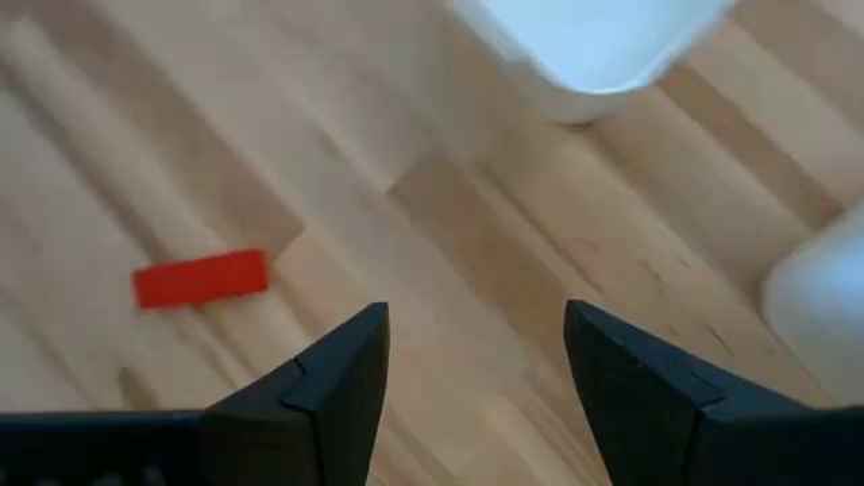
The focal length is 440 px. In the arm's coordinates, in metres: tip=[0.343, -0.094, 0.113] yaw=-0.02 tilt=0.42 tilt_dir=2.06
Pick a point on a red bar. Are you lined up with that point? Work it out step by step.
Red bar: pixel (226, 276)
Going straight down, the gripper lands at: (510, 282)
Offset right in the image ≈ -0.161 m
Offset up in the image ≈ 0.001 m
Image right, in the arm's axes = (cos(yaw), sin(yaw)) = (cos(-0.02), sin(-0.02)) = (1.000, -0.020)
Image up, in the arm's axes = (-sin(yaw), cos(yaw)) = (0.020, 1.000)
Move = offset right × image right + offset up × image up = -0.161 × (1.000, -0.020) + 0.001 × (0.020, 1.000) = (-0.161, 0.004) m
New position = tip + move = (0.343, -0.094) + (-0.161, 0.004) = (0.182, -0.090) m
Distance to move = √((-0.161)² + 0.004²) = 0.161 m
Lined up (within 0.02 m)? 0.161 ≥ 0.02, so no
